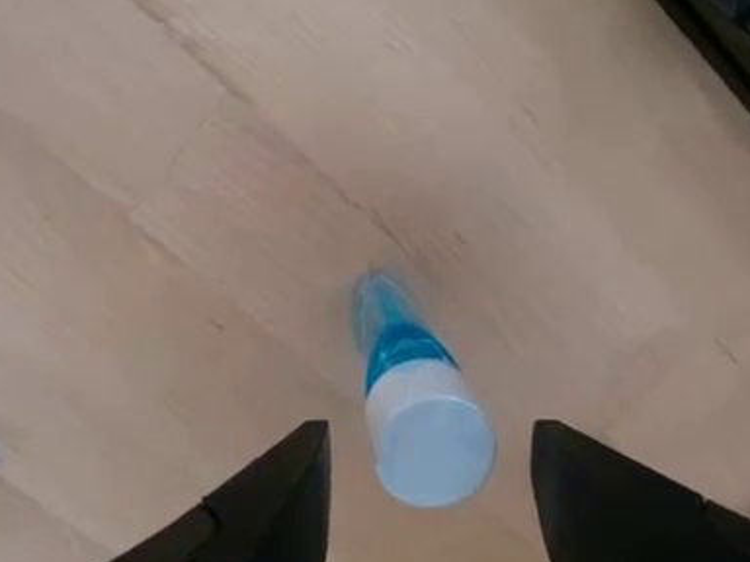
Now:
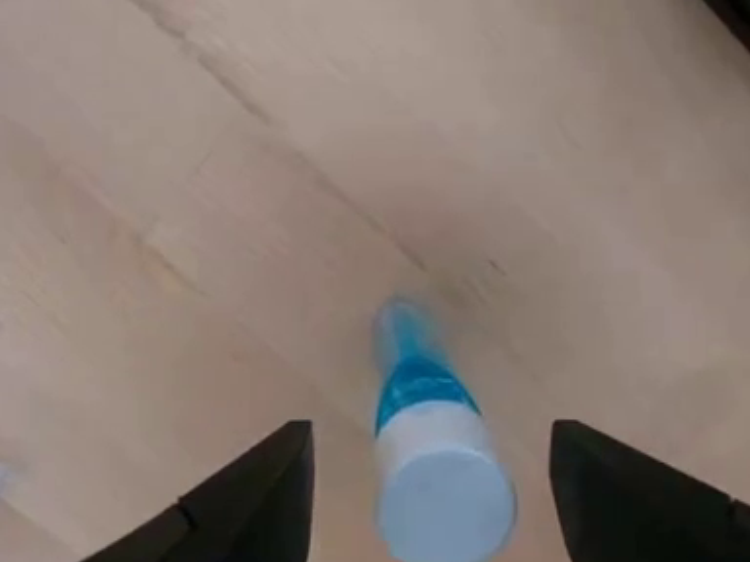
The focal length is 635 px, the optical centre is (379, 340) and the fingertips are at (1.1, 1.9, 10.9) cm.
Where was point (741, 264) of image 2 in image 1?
[686, 239]
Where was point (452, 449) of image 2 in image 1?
[437, 398]
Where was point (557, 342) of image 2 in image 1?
[522, 309]
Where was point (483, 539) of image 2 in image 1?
[468, 474]
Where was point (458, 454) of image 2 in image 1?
[442, 402]
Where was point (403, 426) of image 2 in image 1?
[391, 382]
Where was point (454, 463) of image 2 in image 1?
[439, 409]
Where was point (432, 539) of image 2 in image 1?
[421, 475]
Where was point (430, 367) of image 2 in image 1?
[412, 330]
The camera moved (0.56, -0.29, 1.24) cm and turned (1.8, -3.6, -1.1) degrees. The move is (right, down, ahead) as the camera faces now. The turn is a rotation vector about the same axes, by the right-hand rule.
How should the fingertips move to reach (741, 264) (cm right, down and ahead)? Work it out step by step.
Same point in image 1: (686, 239)
Lens distortion: small
Corrected for the turn = (686, 239) rotated by (-1.8, 3.6, 1.1) degrees = (737, 263)
Disparity in x = 737 - 741 = -4 px, too small to triangulate
Depth by eye ≈ 17.5 cm
Right of the camera = (x - centre x) · depth / focal length = (741 - 379) · 17.5 / 635 = 10.0 cm
Down from the camera = (y - centre y) · depth / focal length = (264 - 340) · 17.5 / 635 = -2.1 cm
Offset = (right, down, depth) - fingertips = (10.0, -2.1, 17.5) - (1.1, 1.9, 10.9) = (8.9, -4.0, 6.6) cm
Between the fingers? no
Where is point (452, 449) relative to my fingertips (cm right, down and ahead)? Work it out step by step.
Same point in image 1: (437, 398)
Lens distortion: small
Corrected for the turn = (437, 398) rotated by (-1.8, 3.6, 1.1) degrees = (476, 420)
Disparity in y = 420 - 449 = -29 px
Pixels from centre = 420 - 340 = 80 px
Depth = (focal length · move down - pixels from centre · move ahead) / disparity = (635 · (-0.29) - 80 · 1.24) / (-29) = (-184.15 - 99.2) / (-29) = -283.35 / (-29) = 9.8 cm
Right of the camera = (x - centre x) · depth / focal length = (452 - 379) · 9.8 / 635 = 1.1 cm
Down from the camera = (y - centre y) · depth / focal length = (449 - 340) · 9.8 / 635 = 1.7 cm
Offset = (right, down, depth) - fingertips = (1.1, 1.7, 9.8) - (1.1, 1.9, 10.9) = (0.0, -0.2, -1.1) cm
Between the fingers? yes
